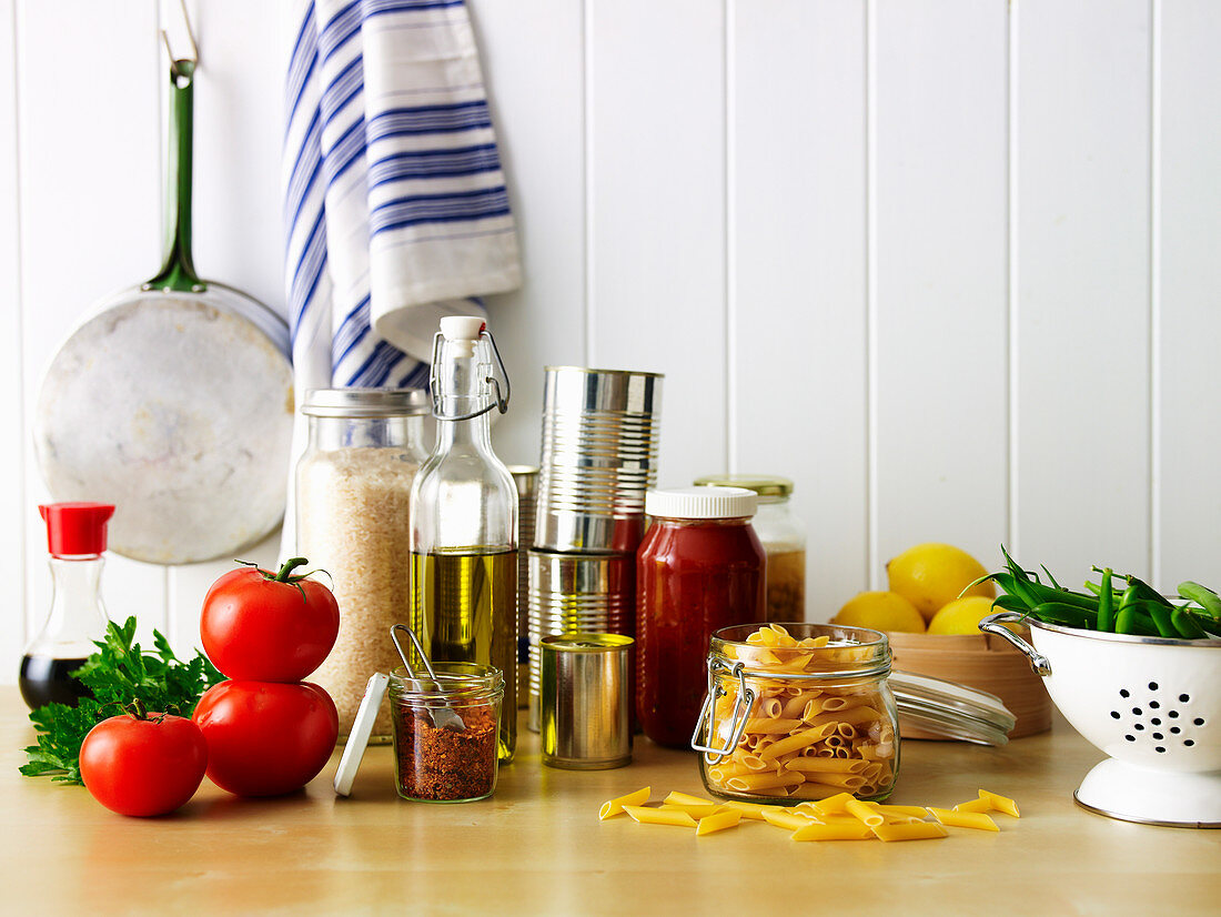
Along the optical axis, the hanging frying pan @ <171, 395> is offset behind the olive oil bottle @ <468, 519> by 0.29 m.
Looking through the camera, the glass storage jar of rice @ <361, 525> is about 1.10 m away.
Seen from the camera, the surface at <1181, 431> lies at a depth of 1.39 m.
